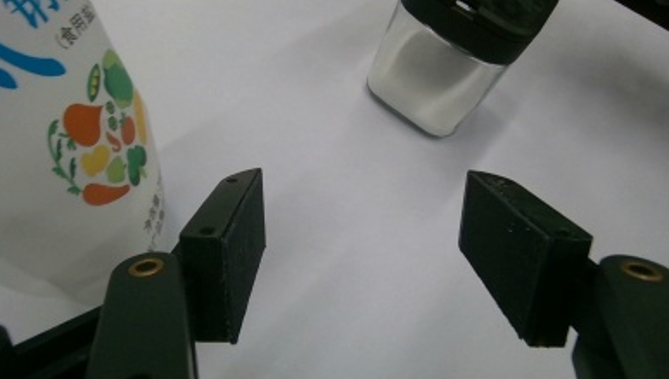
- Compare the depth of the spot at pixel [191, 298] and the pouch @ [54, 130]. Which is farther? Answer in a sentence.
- Between the pouch @ [54, 130] and the spot at pixel [191, 298], the one that lies farther from the camera is the pouch @ [54, 130].
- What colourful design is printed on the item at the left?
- It has a cluster of colourful fruit and vegetable drawings.
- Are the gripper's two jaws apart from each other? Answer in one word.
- Yes
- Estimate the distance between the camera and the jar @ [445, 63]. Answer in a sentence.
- The range from the camera to the jar @ [445, 63] is 21.0 centimeters.
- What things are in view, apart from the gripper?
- There is a white printed package and a clear container with a black lid and white contents, on a pale surface.
